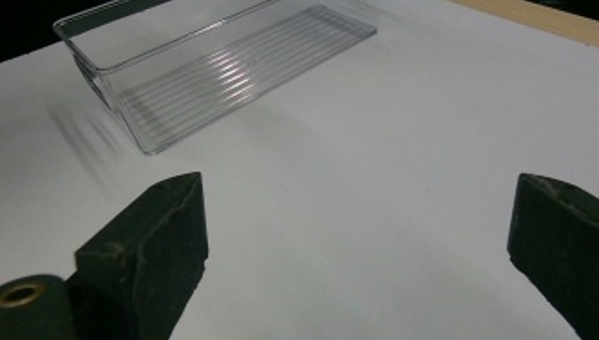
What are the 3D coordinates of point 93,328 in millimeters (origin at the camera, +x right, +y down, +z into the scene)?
(-33, 25, 65)

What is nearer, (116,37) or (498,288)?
(498,288)

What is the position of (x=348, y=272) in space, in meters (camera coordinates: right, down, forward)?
(0.027, 0.055, 0.211)

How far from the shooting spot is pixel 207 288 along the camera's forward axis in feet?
0.702

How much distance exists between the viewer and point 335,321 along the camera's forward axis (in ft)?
0.634

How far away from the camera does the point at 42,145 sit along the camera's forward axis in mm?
313

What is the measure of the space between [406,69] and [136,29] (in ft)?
0.950

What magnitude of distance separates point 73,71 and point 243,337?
1.054 ft

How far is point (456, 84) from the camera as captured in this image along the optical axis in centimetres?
31.5

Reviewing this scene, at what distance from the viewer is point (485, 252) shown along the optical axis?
8.22 inches

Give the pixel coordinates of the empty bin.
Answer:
(221,53)

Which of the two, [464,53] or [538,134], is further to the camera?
[464,53]

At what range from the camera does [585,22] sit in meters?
0.399

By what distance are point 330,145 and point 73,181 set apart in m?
0.180

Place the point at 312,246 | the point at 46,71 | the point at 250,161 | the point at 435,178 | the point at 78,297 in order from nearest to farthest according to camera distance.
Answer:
1. the point at 78,297
2. the point at 312,246
3. the point at 435,178
4. the point at 250,161
5. the point at 46,71

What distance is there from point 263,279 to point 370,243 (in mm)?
62

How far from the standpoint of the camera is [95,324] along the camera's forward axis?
0.065m

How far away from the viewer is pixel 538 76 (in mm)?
310
